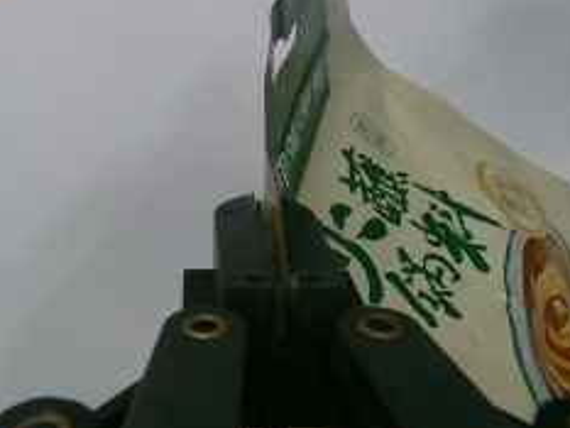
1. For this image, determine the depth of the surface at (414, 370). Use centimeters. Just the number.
6.7
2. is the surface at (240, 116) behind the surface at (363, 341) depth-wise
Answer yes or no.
yes
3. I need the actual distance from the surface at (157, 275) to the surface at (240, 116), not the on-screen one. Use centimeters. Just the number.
9.2
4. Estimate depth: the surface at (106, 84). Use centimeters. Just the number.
27.6
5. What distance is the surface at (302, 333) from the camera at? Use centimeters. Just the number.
8.2
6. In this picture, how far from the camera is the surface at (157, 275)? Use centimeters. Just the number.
21.1
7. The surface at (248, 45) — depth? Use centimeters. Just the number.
28.8
